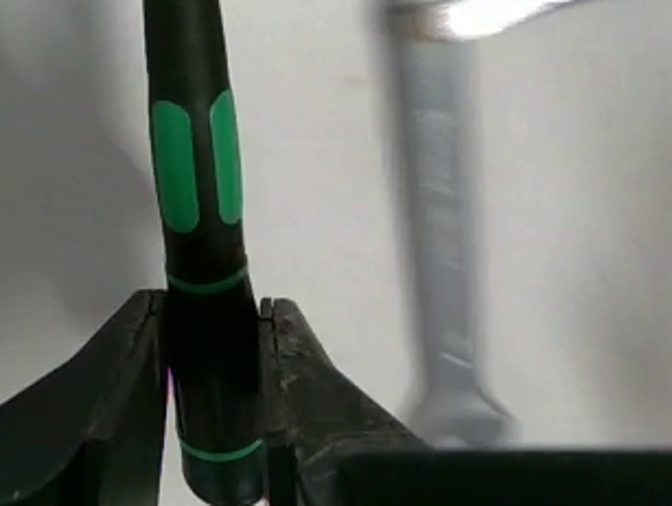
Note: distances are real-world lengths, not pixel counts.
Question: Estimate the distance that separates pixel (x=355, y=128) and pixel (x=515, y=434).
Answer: Straight line: 12.2 cm.

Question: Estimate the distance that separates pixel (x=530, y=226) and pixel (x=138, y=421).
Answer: Straight line: 15.4 cm.

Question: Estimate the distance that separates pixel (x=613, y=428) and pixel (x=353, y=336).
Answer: Straight line: 10.6 cm.

